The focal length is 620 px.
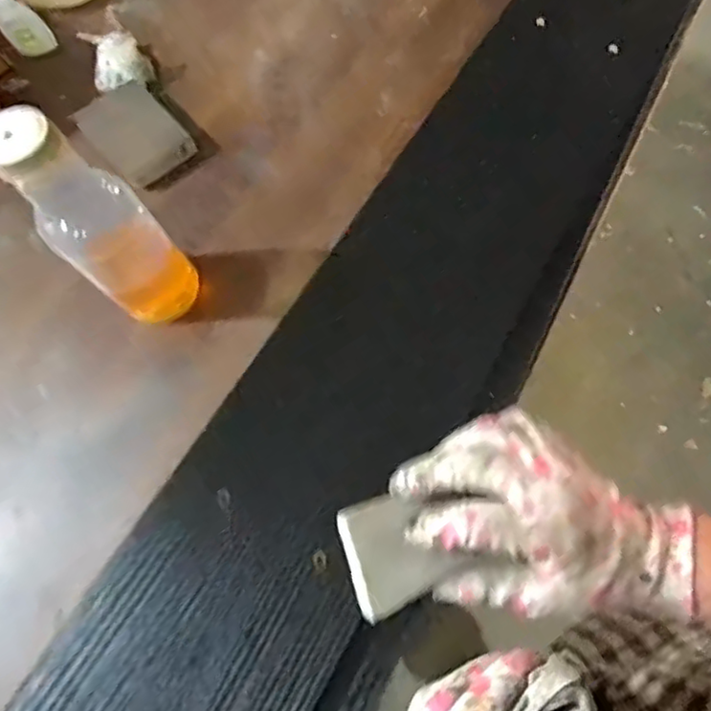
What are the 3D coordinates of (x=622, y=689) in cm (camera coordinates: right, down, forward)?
(18.8, 22.9, 44.4)

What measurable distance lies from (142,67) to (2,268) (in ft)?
0.751

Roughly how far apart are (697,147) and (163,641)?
4.958 ft

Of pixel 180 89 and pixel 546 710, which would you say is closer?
pixel 546 710

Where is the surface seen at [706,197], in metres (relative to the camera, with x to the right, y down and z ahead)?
(0.841, -0.377, 1.351)

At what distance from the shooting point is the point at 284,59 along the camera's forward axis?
2.067 ft

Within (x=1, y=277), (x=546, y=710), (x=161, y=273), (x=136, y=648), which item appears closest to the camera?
(x=546, y=710)

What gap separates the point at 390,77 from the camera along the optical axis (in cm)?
60.3

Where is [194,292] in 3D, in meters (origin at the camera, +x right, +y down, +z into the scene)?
(-0.131, -0.057, 0.546)

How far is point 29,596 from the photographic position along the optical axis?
0.497 metres

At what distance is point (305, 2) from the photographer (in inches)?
25.44

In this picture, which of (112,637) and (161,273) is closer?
(112,637)

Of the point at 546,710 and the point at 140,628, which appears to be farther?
the point at 140,628

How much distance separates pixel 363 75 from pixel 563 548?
0.497 m

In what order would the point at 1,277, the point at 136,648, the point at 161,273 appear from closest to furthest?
the point at 136,648
the point at 161,273
the point at 1,277

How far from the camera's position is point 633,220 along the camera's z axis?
135.1 cm

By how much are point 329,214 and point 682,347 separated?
1.033 metres

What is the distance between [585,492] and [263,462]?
0.199 meters

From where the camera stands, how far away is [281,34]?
64.0cm

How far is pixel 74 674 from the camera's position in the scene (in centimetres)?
37.8

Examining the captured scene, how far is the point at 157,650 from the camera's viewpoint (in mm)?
377

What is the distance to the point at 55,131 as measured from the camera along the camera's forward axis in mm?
375

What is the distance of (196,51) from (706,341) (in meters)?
1.155
